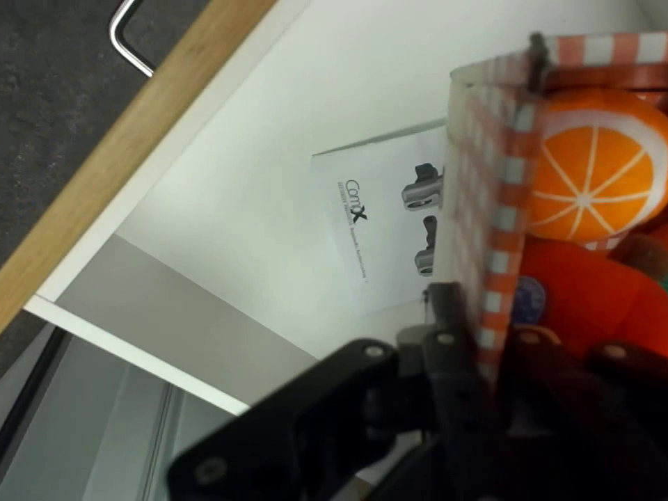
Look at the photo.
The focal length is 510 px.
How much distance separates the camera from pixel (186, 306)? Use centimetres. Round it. 39 cm
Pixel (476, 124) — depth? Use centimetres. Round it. 13 cm
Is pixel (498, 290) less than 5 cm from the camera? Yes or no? No
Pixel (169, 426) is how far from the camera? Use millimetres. 455 mm
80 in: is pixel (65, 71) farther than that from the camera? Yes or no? No
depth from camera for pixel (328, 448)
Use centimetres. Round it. 11 cm
